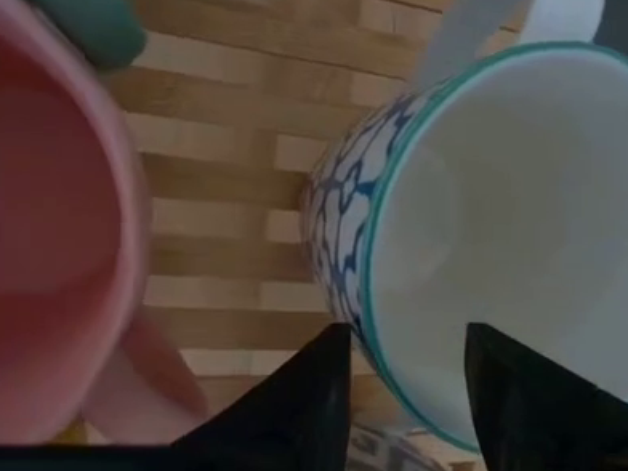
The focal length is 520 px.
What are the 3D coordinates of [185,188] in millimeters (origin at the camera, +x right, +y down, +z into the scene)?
(-44, -16, 185)

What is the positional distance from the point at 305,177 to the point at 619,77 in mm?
116

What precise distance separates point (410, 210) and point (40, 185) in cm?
11.9

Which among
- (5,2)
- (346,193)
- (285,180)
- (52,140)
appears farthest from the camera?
(285,180)

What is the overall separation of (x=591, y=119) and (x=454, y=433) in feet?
0.248

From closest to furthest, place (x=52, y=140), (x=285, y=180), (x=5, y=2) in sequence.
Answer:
1. (x=5, y=2)
2. (x=52, y=140)
3. (x=285, y=180)

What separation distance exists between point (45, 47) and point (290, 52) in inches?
4.51

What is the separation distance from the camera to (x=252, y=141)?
18.8 centimetres

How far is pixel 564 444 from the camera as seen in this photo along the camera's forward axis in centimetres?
6.0

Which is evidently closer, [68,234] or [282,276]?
[68,234]

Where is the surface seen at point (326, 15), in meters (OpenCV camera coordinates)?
(0.005, -0.077, 0.187)

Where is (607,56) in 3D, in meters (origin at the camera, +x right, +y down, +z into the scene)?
(0.055, -0.034, 0.093)

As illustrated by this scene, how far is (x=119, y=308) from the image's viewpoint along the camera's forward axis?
8.9cm

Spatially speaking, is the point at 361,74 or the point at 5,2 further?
the point at 361,74

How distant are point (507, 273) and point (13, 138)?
15.6cm

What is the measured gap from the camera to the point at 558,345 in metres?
0.125

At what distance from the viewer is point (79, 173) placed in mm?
173

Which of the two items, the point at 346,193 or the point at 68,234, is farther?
the point at 68,234

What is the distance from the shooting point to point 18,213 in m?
0.170

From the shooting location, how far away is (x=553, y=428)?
63mm

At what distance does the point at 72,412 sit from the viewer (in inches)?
3.50

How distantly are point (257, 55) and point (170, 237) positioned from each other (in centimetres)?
7.0

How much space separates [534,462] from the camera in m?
0.069
